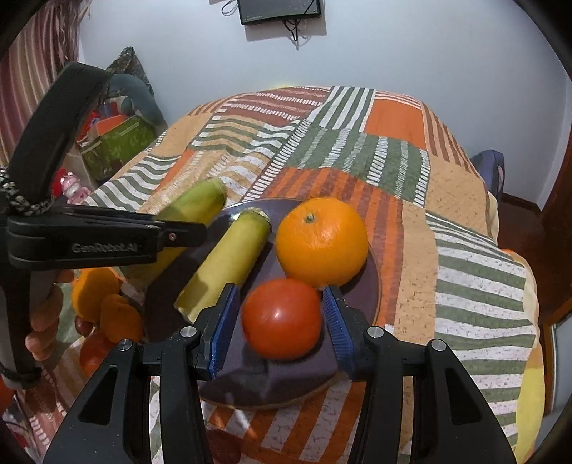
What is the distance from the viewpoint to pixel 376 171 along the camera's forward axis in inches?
10.30

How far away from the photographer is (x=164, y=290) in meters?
0.174

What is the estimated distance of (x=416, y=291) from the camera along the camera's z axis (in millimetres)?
148

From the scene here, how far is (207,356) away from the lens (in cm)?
6.7

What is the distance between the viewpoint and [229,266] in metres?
0.159

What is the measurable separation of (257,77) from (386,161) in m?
1.085

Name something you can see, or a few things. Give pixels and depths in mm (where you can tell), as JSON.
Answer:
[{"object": "red tomato", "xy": [282, 318], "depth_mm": 110}, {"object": "big orange", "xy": [322, 243], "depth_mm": 135}, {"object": "blanket", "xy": [476, 286]}]

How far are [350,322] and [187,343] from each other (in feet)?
0.213

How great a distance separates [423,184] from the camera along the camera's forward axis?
0.823ft

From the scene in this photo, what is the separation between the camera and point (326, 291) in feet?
0.363

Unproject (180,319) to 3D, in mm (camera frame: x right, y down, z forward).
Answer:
(-80, 67, 156)

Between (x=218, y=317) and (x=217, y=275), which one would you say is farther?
(x=217, y=275)

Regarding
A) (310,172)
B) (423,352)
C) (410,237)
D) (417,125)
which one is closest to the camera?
(423,352)

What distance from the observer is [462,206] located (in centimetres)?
23.4

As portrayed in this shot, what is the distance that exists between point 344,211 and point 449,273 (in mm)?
115

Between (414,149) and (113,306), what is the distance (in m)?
0.416

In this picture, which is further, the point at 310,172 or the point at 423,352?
the point at 310,172

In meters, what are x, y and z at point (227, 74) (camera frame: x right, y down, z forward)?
(-0.300, -0.927, 0.987)
